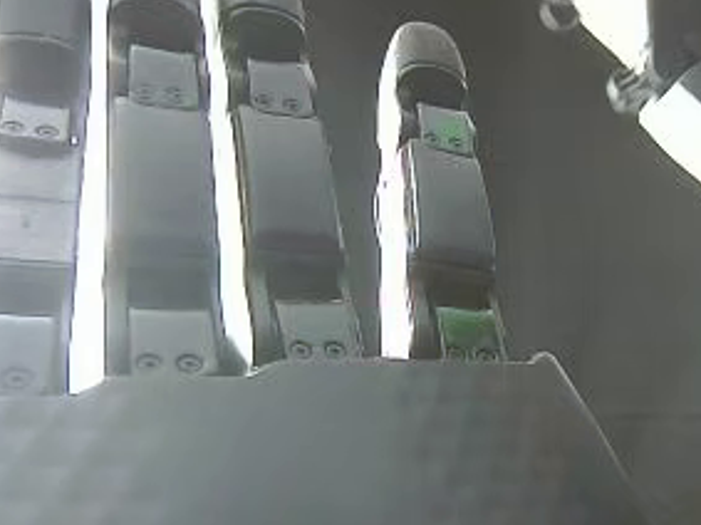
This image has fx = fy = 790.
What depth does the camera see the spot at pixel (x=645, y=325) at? ~97.6 cm
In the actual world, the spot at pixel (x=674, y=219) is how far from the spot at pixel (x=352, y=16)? ~45.7 cm
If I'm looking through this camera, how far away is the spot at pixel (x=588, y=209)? ~99.3 cm
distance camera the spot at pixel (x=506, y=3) ~100.6 cm
